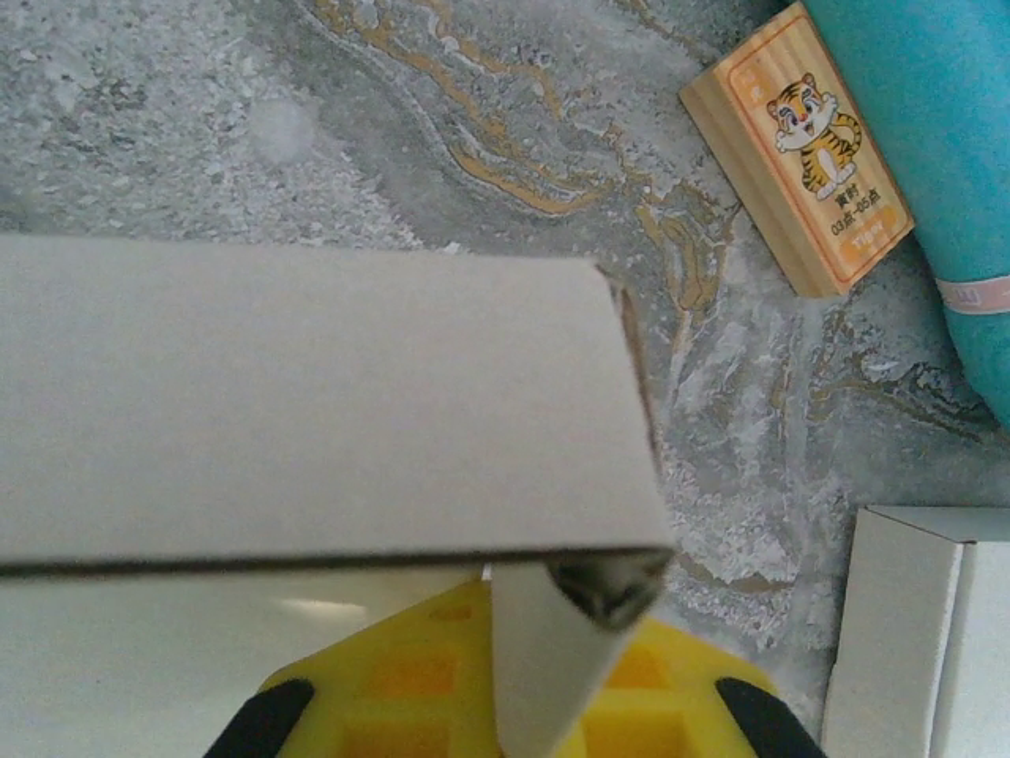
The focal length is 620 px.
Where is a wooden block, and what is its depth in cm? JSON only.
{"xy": [774, 109], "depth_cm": 13.4}
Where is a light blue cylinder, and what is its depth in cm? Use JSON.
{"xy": [923, 63], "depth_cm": 12.9}
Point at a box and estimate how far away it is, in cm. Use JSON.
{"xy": [920, 679], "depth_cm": 14.2}
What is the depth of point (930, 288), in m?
0.170
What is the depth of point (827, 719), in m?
0.168
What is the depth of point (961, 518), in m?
0.161
